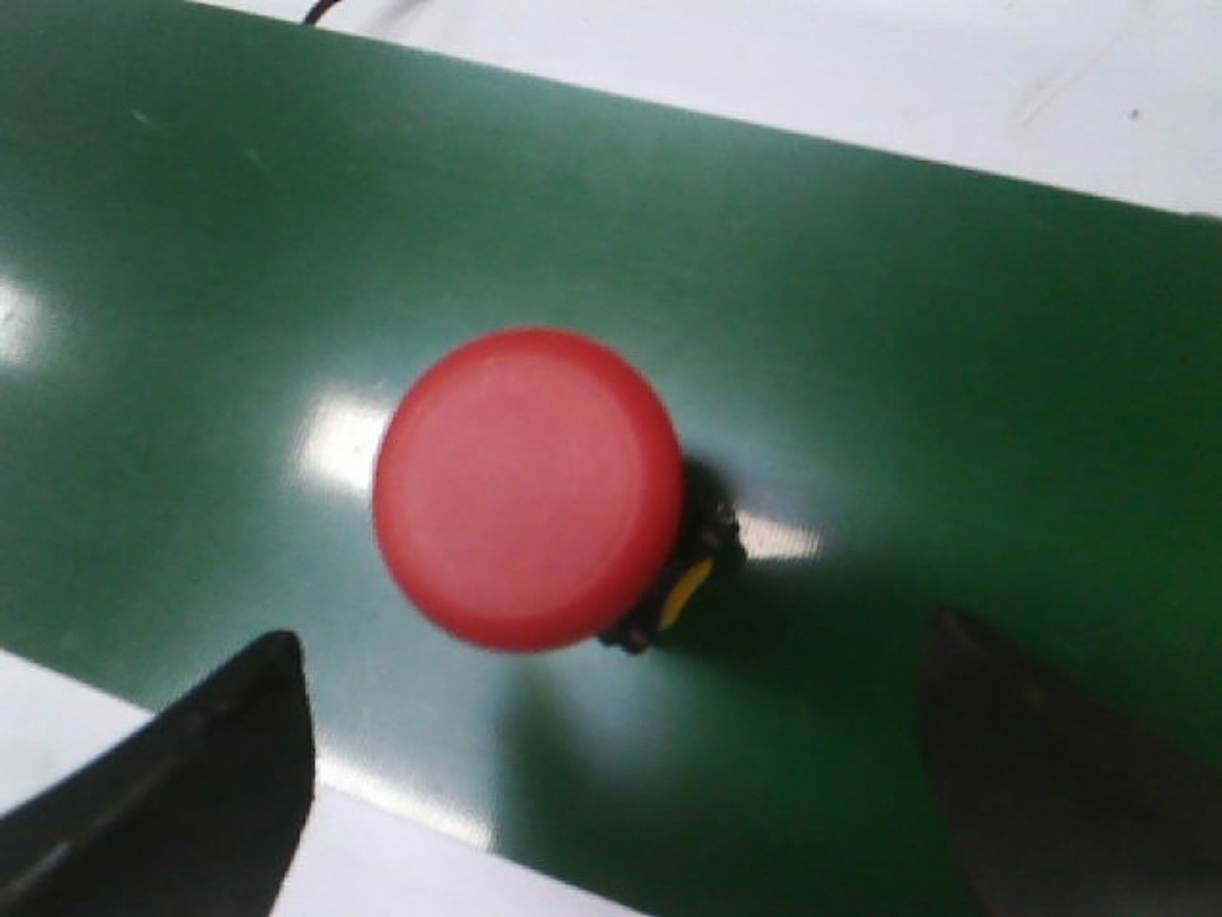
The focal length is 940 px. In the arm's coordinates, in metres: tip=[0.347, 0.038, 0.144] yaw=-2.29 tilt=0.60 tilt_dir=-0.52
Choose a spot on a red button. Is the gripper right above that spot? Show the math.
Red button: at (527, 482)
Where the gripper would land: (672, 682)
Offset right in the picture ≈ -0.007 m
Offset up in the picture ≈ 0.023 m
Picture right, in the arm's axes = (cos(yaw), sin(yaw)) = (cos(-2.29), sin(-2.29)) = (-0.659, -0.752)
Picture up, in the arm's axes = (-sin(yaw), cos(yaw)) = (0.752, -0.659)
Move = offset right × picture right + offset up × picture up = -0.007 × (-0.659, -0.752) + 0.023 × (0.752, -0.659) = (0.022, -0.010) m
New position = tip + move = (0.347, 0.038) + (0.022, -0.010) = (0.369, 0.028) m
Length of the move = √(0.022² + (-0.010)²) = 0.024 m
Lined up (within 0.02 m)? 0.024 ≥ 0.02, so no
